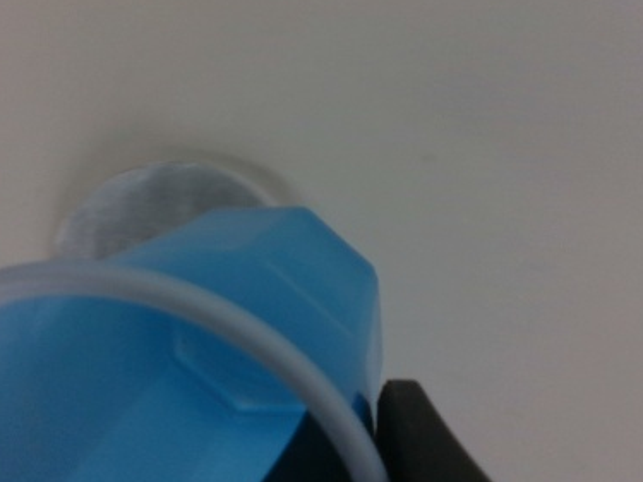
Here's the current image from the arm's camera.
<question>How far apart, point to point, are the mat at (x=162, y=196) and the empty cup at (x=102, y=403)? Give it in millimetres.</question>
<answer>About 81 mm</answer>
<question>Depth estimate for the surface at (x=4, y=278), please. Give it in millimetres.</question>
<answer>About 258 mm</answer>
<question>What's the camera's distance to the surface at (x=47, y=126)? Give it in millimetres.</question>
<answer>About 256 mm</answer>
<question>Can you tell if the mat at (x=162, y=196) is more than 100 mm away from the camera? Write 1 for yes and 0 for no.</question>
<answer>1</answer>
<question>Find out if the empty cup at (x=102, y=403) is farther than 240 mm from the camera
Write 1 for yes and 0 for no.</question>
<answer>0</answer>
